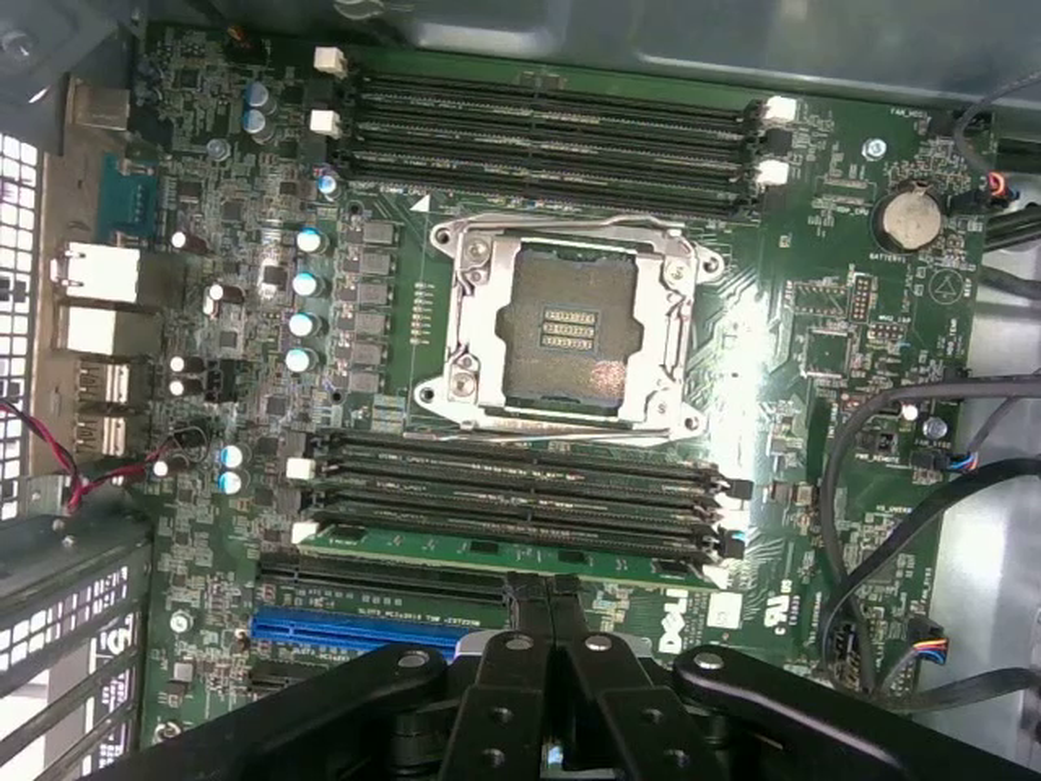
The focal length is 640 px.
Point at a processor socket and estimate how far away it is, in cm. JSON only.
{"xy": [570, 318], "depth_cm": 22.5}
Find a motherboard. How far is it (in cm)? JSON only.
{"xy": [511, 316], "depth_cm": 22.4}
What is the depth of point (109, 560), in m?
0.211
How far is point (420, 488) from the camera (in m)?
0.231
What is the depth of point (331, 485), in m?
0.227
